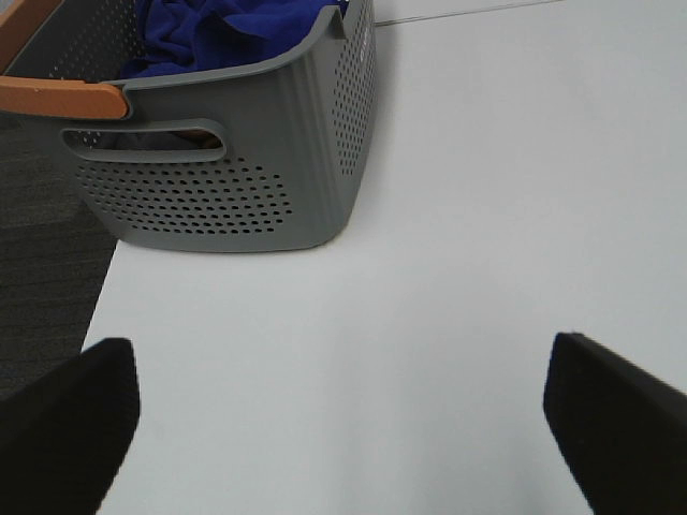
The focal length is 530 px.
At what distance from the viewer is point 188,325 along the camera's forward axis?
1.452ft

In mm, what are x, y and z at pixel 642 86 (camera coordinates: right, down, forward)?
(308, -151, 547)

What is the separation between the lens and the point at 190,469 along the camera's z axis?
0.367 meters

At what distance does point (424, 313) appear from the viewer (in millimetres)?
416

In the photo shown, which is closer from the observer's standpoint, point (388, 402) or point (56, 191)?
point (388, 402)

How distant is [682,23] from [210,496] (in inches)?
26.57

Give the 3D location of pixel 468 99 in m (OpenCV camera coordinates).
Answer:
(0.137, -0.146, 0.575)

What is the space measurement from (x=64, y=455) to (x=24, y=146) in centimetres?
211.8

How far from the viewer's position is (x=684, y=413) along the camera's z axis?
8.4cm

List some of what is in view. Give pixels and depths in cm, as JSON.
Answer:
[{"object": "orange handle", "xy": [64, 97], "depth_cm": 33.4}, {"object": "grey perforated basket", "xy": [259, 161], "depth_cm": 38.0}, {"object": "royal-blue towel", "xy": [220, 26], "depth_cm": 50.4}]

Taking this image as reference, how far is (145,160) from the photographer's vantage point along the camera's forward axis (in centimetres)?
38.0

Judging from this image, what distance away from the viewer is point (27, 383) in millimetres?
1271

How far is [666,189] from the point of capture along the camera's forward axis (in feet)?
1.505

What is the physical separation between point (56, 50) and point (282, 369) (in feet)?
1.096

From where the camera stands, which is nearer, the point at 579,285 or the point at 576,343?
the point at 576,343

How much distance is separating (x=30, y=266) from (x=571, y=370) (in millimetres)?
1684

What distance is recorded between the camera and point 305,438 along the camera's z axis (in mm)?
369

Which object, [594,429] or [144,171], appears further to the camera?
[144,171]
